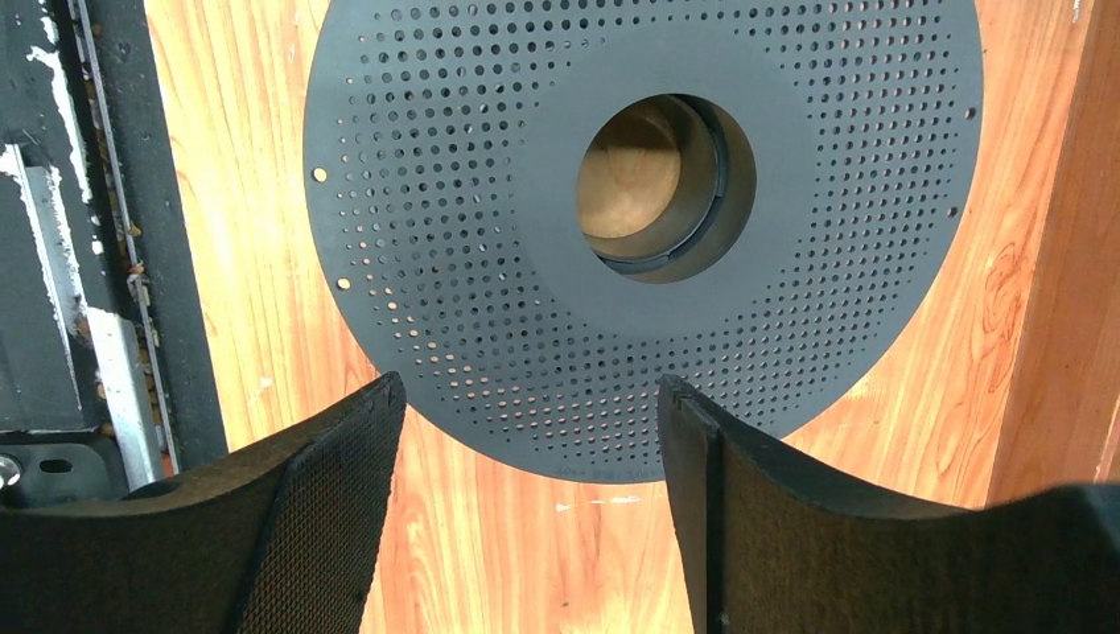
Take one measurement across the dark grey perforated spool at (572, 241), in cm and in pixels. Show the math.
Physical size ~ 19.5 cm
Opposite edges: (316, 241), (950, 241)
Apparent size = 950 - 316 = 634 px
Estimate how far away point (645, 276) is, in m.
0.18
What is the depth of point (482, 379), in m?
0.17
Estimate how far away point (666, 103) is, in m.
0.21
